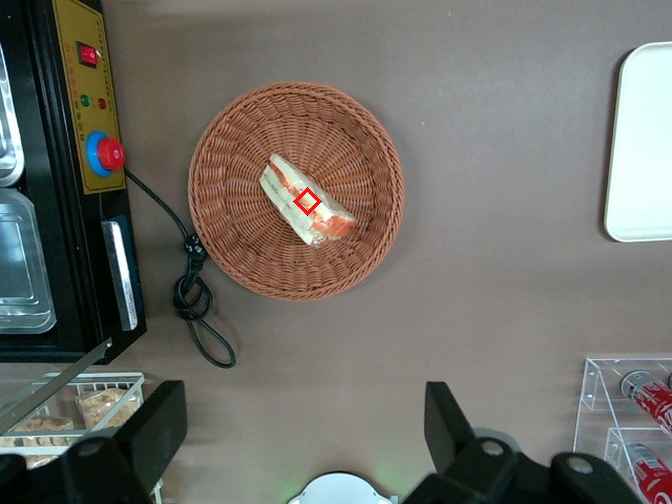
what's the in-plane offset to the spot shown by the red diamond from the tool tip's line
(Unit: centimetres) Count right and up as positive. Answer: [-2.3, 6.4]
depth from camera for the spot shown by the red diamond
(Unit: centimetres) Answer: 50.0
